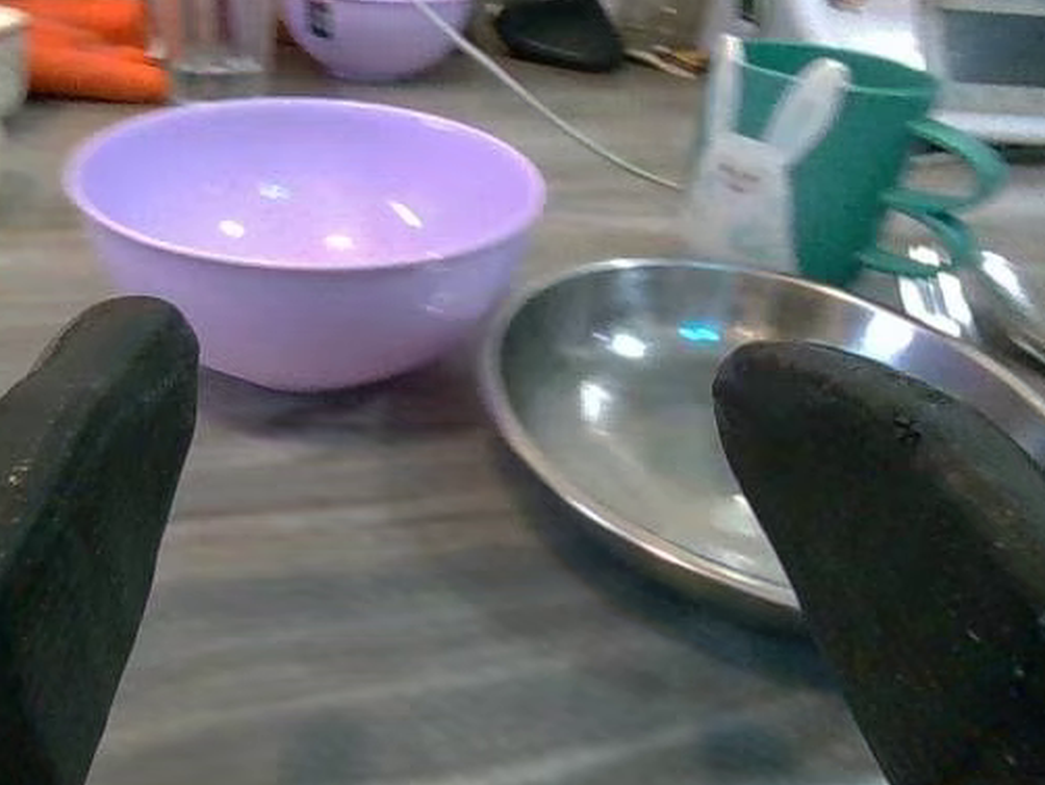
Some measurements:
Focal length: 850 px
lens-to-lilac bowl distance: 31 centimetres
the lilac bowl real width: 12 centimetres
